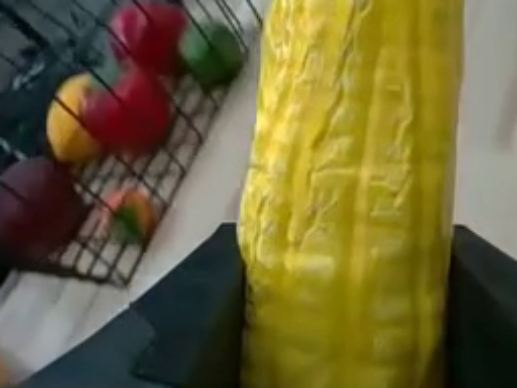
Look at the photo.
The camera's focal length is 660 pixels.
Which side should I shove the red pepper at 126,114 from, left or right, so it slides out of the frame across the more distant side edge?
Left.

Turning the camera which way, right or left, would fail to move the red pepper at 126,114 toward the centre of the frame?
Right.

If the red pepper at 126,114 and the yellow corn cob at 346,201 were slid sideways until both sat on one line of sight from the camera, which would be hidden behind the other, the red pepper at 126,114 or the yellow corn cob at 346,201?
The red pepper.

If the gripper ignored the item closer to the image's bottom edge, which of the red pepper at 126,114 or the yellow corn cob at 346,201 would it pick?
The red pepper.

If this picture were rotated 90 degrees clockwise, which of the yellow corn cob at 346,201 or the red pepper at 126,114 would be further left?
The yellow corn cob.

